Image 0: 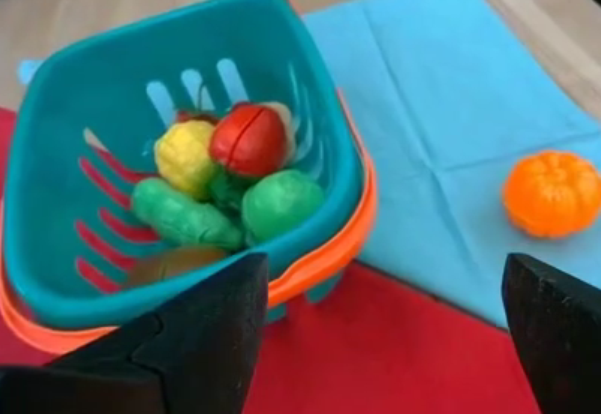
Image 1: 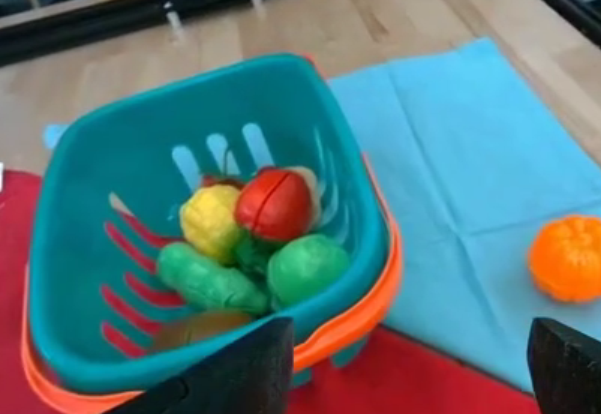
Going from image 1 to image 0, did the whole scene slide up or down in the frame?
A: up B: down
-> A
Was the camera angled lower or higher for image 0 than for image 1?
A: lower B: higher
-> A
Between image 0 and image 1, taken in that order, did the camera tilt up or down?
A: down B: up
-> B
